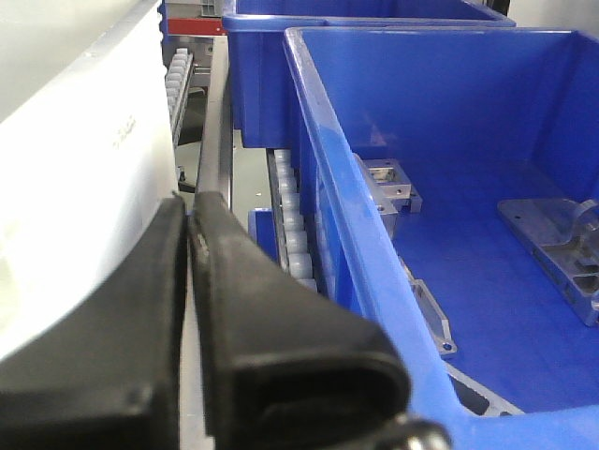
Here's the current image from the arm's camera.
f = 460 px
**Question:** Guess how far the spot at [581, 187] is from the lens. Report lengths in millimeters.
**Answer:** The spot at [581, 187] sits about 494 millimeters away.

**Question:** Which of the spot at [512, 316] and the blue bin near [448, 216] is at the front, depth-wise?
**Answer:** The spot at [512, 316], by the look of it.

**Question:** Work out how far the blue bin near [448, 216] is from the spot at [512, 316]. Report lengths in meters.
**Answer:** I'd say 0.14 meters.

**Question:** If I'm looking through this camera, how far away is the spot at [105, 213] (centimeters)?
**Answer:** The camera is 24 centimeters from the spot at [105, 213].

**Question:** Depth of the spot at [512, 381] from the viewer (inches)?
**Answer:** I'd estimate 12 inches.

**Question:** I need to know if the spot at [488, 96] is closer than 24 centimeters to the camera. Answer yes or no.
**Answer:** No.

